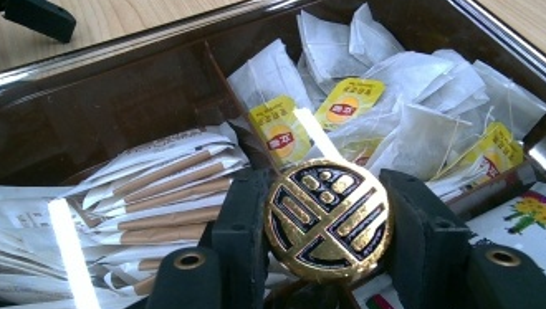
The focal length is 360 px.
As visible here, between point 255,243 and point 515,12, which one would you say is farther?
point 515,12

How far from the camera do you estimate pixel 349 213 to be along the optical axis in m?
0.082

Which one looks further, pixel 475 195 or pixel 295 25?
pixel 295 25

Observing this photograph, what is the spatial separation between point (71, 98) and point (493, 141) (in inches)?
7.50

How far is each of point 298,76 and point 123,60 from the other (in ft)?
0.269

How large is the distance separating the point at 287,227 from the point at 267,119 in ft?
0.324

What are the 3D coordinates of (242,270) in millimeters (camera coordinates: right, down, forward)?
(-6, 23, 70)

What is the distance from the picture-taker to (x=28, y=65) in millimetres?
164

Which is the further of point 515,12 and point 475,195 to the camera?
point 515,12

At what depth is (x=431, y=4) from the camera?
7.57 inches

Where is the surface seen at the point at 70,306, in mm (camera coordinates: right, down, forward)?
(-63, 48, 113)

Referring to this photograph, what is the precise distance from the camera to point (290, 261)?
0.077 metres

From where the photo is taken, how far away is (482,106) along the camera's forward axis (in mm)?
157

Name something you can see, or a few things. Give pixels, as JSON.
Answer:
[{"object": "clear lid", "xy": [513, 35]}]

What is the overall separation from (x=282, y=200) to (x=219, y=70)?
10.5 cm

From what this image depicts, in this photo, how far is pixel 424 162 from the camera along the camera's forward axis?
5.87 inches

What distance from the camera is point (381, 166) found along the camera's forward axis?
14.6 cm

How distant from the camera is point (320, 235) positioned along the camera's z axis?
79 mm
